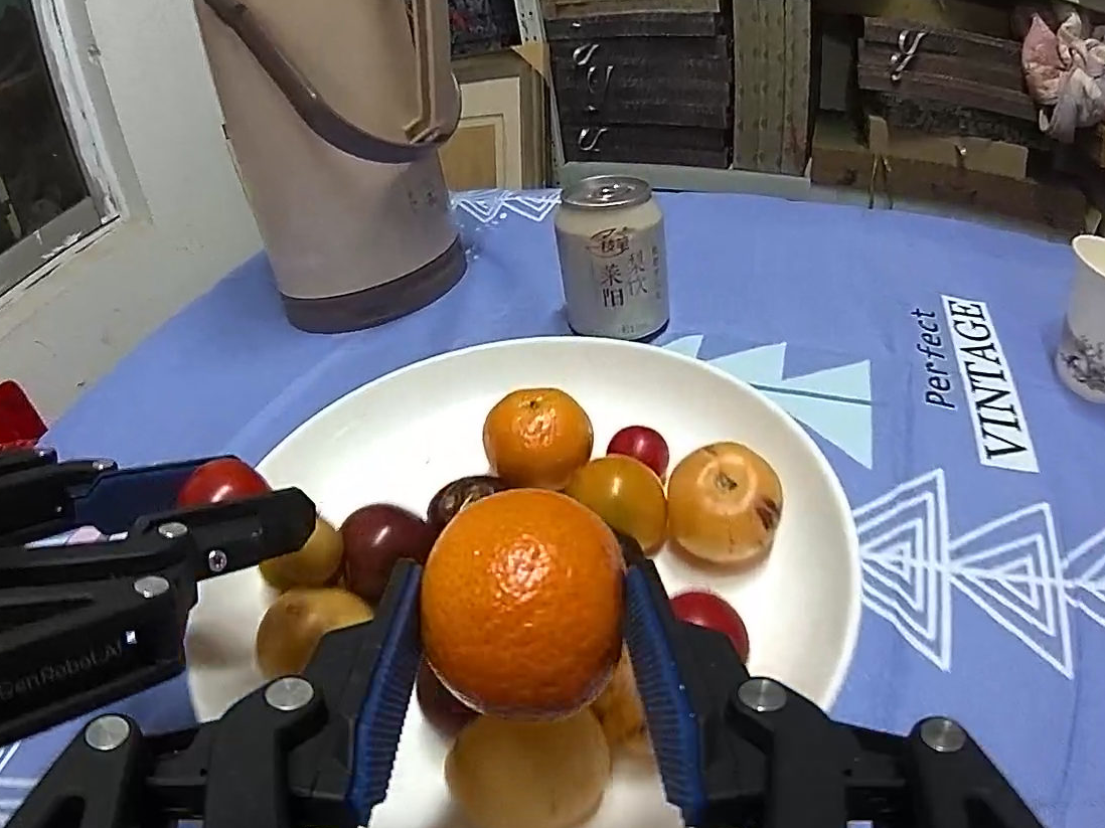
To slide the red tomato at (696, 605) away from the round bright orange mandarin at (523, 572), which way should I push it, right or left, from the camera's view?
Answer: right
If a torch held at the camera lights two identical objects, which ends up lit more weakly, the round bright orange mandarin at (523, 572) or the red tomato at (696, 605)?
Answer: the red tomato
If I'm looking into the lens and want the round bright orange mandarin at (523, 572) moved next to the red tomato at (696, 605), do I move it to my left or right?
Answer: left
